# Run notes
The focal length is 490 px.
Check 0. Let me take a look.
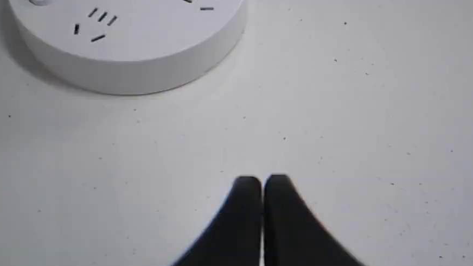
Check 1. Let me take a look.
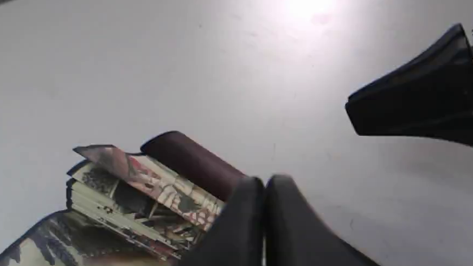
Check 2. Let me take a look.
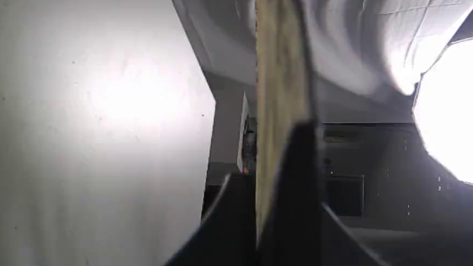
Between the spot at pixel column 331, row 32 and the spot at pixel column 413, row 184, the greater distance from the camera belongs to the spot at pixel column 413, row 184.
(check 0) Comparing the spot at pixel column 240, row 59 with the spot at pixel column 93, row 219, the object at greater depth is the spot at pixel column 240, row 59.
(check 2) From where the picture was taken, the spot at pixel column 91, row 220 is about 43.7cm away.
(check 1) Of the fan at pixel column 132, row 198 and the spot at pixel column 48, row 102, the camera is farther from the spot at pixel column 48, row 102.
